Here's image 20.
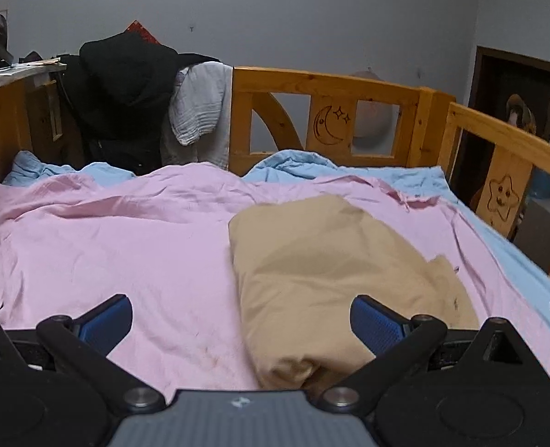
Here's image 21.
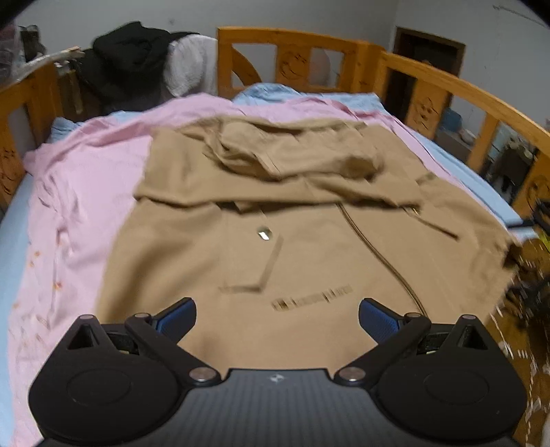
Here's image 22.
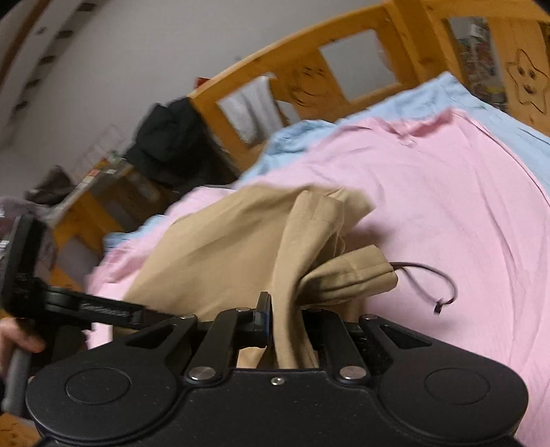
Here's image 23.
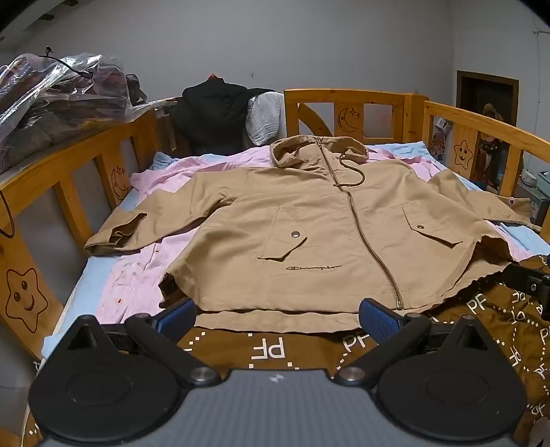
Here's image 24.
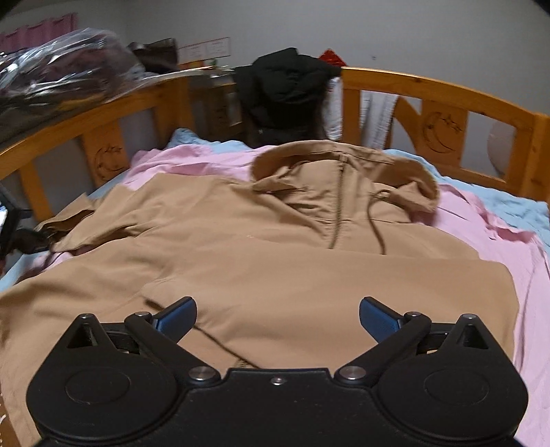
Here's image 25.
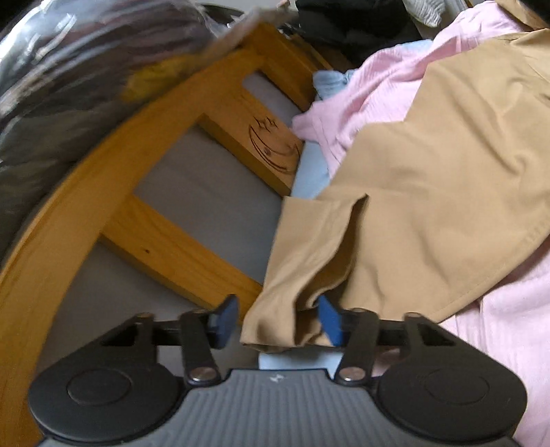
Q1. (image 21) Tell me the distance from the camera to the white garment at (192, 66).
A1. 33.0 in.

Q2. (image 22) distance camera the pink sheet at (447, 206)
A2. 9.3 in.

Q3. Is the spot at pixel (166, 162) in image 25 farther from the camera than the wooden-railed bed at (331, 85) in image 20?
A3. No.

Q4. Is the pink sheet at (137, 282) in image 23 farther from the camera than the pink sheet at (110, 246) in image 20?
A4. No.

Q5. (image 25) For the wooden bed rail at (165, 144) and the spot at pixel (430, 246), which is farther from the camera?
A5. The wooden bed rail at (165, 144).

